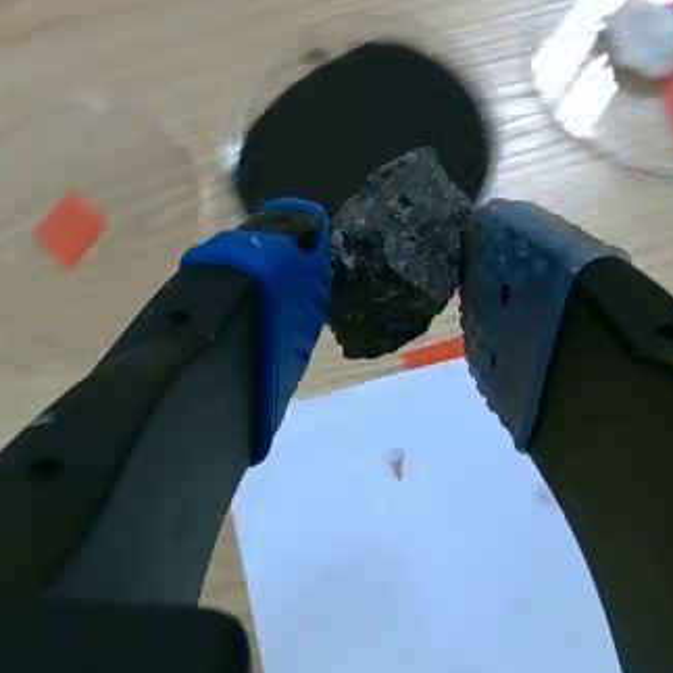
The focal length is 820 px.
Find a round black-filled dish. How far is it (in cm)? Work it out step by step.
Location: (378, 101)
Opposite edges: (244, 140), (482, 113)
Apparent size = sqrt((482 - 244)^2 + (140 - 113)^2) = 240 px
Real size: about 7.6 cm
Depth = focal length * real size / apparent size = 820 * 7.6 / 240 = 26.0 cm
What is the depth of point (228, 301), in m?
0.111
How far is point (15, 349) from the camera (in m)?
0.259
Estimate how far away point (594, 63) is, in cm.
26.4
